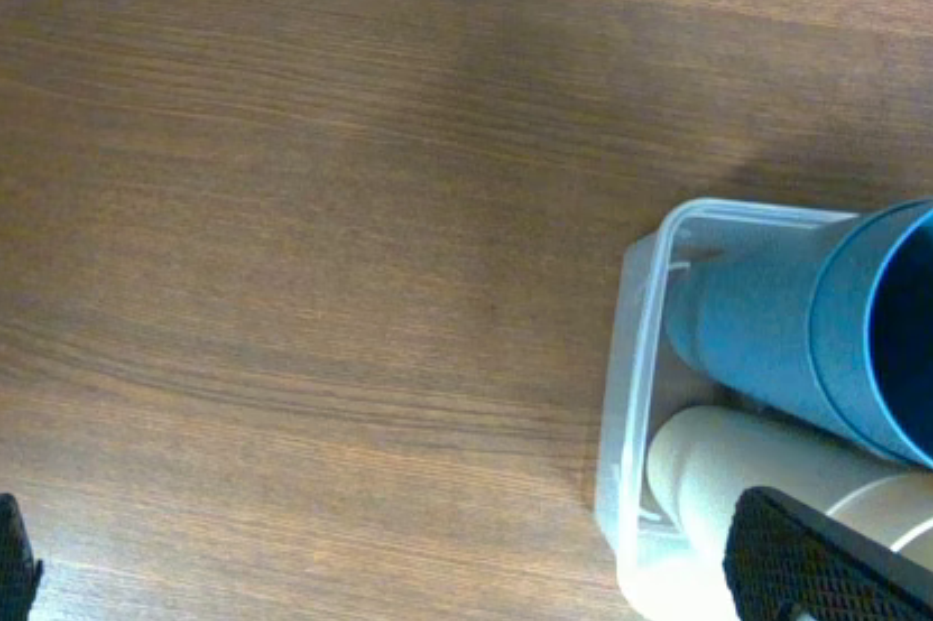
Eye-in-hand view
fingertips → the blue cup: 292 mm
